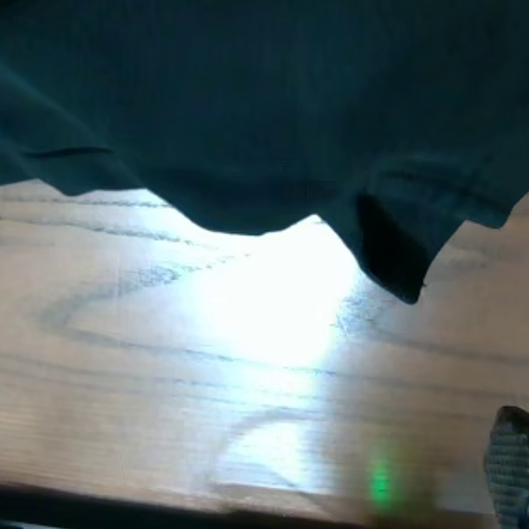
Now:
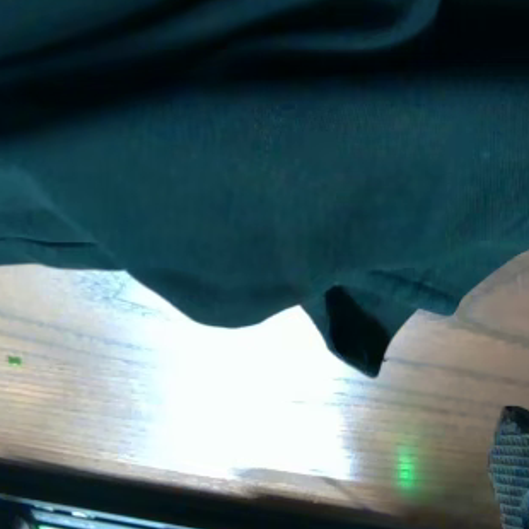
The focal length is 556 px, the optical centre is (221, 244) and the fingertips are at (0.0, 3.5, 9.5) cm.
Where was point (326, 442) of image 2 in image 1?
[293, 455]
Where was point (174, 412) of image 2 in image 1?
[139, 432]
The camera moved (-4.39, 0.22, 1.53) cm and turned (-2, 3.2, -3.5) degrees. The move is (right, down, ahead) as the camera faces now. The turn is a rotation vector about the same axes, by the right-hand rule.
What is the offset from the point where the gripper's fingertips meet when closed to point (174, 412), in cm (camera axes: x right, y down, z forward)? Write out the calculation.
In image 1: (139, 432)
Lens distortion: small
With the camera's turn undone = (139, 432) rotated by (2, -3.2, 3.5) degrees = (97, 406)
Parallax in x = 97 - 174 = -77 px
Pixels from centre = 97 - 221 = -124 px
Depth = (focal length * move right - pixels from centre * move ahead) / parallax = (556 * (-4.39) - (-124) * 1.53) / (-77) = (-2440.84 - (-189.72)) / (-77) = -2251.12 / (-77) = 29.2 cm
Right of the camera = (x - centre x) * depth / focal length = (174 - 221) * 29.2 / 556 = -2.5 cm
Down from the camera = (y - centre y) * depth / focal length = (412 - 244) * 29.2 / 556 = 8.8 cm
Offset = (right, down, depth) - fingertips = (-2.5, 8.8, 29.2) - (0.0, 3.5, 9.5) = (-2.5, 5.3, 19.7) cm
Between the fingers? no
